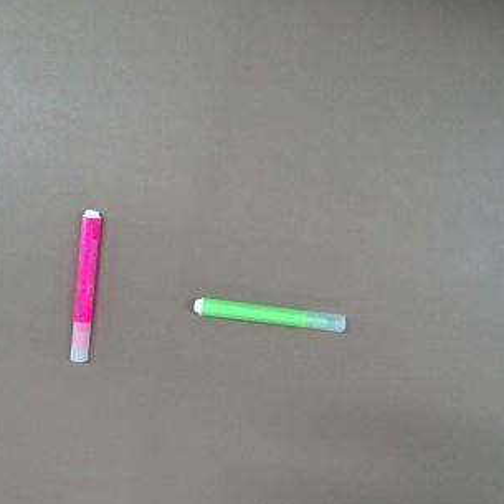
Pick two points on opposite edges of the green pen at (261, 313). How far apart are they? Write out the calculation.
Actual size ≈ 13.6 cm
Edge pixels: (193, 305), (346, 323)
Size in the image = √((346 − 193)² + (323 − 305)²) = 154 px
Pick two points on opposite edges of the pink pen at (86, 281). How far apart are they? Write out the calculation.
Actual size ≈ 13.3 cm
Edge pixels: (79, 362), (93, 211)
Size in the image = √((93 − 79)² + (362 − 211)²) = 152 px
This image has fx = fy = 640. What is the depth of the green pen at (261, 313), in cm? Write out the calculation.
Depth = focal length × actual size ÷ size in the image = 640 × 13.6 ÷ 154 = 56.5 cm
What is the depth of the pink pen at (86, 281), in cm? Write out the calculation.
Depth = focal length × actual size ÷ size in the image = 640 × 13.3 ÷ 152 = 56.0 cm
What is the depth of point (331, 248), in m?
0.559
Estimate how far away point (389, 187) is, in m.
0.551
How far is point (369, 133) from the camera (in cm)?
54.4
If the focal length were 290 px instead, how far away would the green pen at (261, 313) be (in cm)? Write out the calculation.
Depth = focal length × actual size ÷ size in the image = 290 × 13.6 ÷ 154 = 25.6 cm
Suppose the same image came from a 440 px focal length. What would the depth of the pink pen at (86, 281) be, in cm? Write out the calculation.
Depth = focal length × actual size ÷ size in the image = 440 × 13.3 ÷ 152 = 38.5 cm
